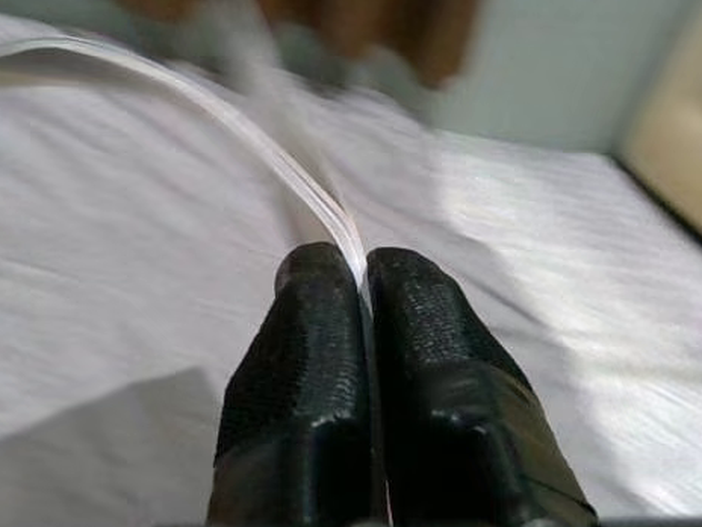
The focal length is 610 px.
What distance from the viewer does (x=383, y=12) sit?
82.6cm

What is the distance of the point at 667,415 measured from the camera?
1.887 feet

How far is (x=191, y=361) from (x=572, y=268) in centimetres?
49.6

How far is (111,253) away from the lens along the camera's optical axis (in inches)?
20.06

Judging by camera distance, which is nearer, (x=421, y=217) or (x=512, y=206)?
(x=421, y=217)

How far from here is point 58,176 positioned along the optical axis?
570mm

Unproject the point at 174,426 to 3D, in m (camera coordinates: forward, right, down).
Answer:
(0.395, -0.113, 0.104)

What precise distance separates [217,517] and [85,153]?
61.9 centimetres

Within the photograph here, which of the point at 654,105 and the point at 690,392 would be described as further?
the point at 654,105

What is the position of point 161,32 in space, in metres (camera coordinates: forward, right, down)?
(0.832, -0.268, -0.326)

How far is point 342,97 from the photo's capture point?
0.884 meters

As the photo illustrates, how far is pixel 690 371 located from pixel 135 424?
0.541 m

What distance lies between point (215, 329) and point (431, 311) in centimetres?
42.0

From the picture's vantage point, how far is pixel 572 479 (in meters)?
0.068

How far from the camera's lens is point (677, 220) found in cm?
94.8

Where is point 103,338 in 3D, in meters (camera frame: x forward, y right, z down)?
(0.435, -0.178, 0.054)

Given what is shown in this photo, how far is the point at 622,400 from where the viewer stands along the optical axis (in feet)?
1.885

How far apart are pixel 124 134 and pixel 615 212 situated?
687 mm

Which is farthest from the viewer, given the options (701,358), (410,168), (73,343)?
(410,168)

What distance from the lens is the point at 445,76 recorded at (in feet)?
2.801

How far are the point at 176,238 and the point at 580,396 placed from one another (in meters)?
0.389

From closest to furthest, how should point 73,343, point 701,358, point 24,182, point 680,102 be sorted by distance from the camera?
point 73,343 < point 24,182 < point 701,358 < point 680,102
